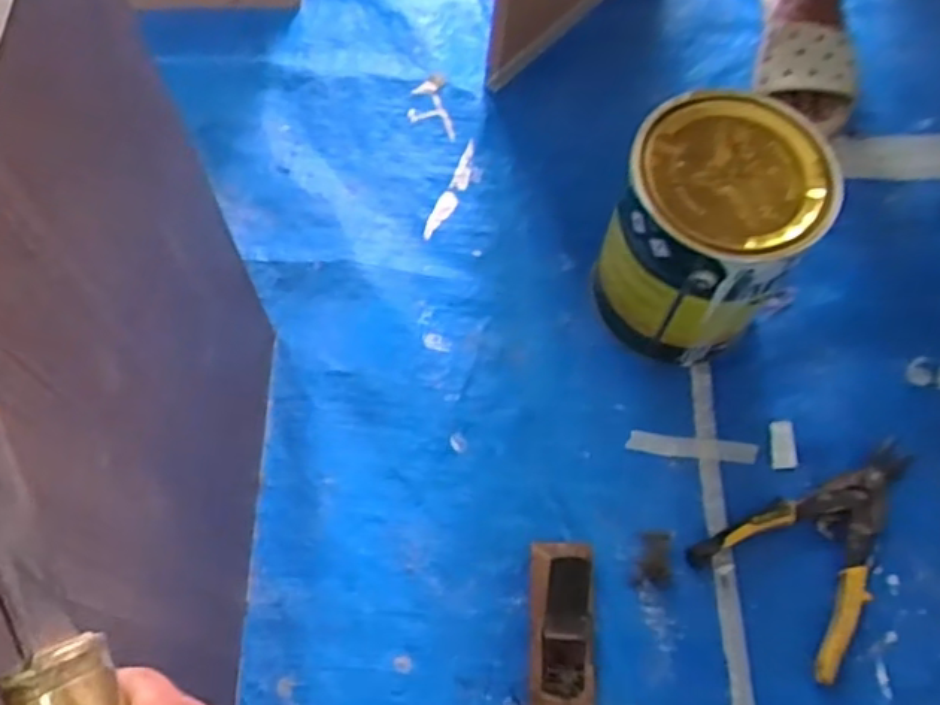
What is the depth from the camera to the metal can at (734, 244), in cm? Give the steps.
Edges: (801, 115), (614, 335)
True size parallel to the image plane ≈ 25.7 cm
Size in the image = √((801 - 614)² + (335 - 115)²) = 289 px
Focal length ≈ 830 px
Distance from the camera = focal length · true size / size in the image = 830 · 25.7 / 289 = 73.8 cm
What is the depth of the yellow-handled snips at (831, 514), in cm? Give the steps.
Edges: (891, 443), (821, 684)
True size parallel to the image plane ≈ 22.1 cm
Size in the image = √((891 - 821)² + (684 - 443)²) = 251 px
Distance from the camera = focal length · true size / size in the image = 830 · 22.1 / 251 = 73.1 cm
